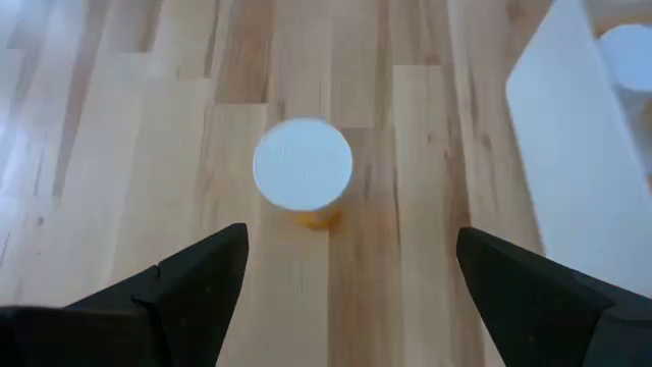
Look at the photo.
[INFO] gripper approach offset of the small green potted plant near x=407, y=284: not in the image
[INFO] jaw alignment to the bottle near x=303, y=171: 2.2 centimeters to the left and 1.1 centimeters up
